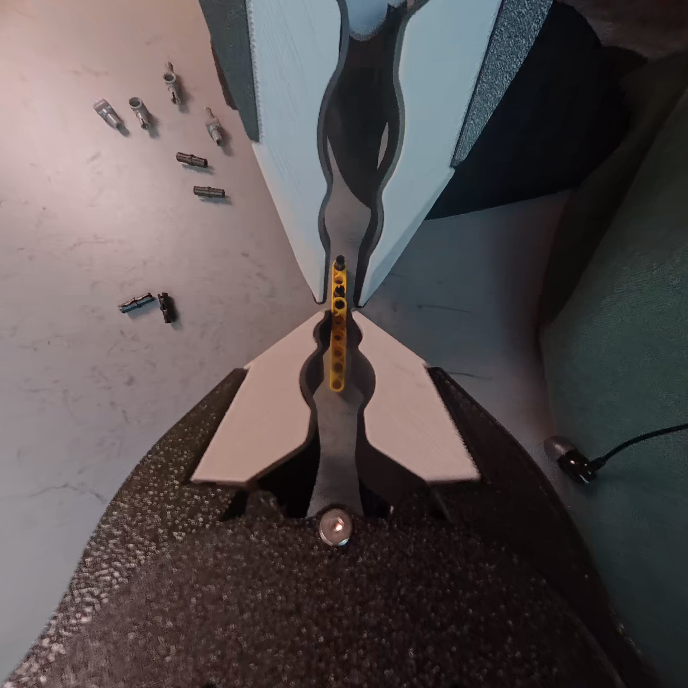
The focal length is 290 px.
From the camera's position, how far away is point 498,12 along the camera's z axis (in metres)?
0.08

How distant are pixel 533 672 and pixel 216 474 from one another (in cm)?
6.1

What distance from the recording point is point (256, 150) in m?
0.09

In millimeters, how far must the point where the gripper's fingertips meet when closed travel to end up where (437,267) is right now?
66

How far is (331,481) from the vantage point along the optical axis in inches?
5.87

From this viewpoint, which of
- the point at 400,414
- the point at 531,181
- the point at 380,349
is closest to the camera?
the point at 400,414

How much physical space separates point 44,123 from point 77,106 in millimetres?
20

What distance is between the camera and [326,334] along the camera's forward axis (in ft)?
0.42

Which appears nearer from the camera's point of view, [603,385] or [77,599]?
[77,599]

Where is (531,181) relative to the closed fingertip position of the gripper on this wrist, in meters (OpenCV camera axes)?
(0.111, -0.081, 0.018)

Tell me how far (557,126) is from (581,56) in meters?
0.05

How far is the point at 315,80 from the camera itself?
0.08 m

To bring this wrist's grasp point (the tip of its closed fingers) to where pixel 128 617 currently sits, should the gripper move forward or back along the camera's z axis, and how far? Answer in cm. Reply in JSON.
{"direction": "back", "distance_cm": 11.1}

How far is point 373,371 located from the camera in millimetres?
97

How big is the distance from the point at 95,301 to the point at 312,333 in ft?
0.41

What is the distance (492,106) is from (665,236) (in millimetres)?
88

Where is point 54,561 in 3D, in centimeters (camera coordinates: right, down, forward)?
(-13.4, 10.1, 13.4)

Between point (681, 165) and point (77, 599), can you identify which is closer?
point (77, 599)

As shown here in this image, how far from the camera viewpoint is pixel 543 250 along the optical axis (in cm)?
17.8

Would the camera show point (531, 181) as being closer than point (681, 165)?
No

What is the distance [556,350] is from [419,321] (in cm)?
7.1

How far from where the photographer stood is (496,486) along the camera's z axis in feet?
0.21

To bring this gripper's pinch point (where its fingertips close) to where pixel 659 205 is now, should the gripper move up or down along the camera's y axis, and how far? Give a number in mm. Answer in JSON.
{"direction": "up", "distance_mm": 42}

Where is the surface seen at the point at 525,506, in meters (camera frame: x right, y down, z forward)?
(0.037, 0.033, 0.059)

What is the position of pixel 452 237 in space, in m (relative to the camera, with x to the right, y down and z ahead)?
(0.065, -0.065, 0.175)

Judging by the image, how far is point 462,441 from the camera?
0.07 metres

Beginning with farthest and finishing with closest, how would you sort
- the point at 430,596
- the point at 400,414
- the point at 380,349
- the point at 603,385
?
1. the point at 603,385
2. the point at 380,349
3. the point at 400,414
4. the point at 430,596
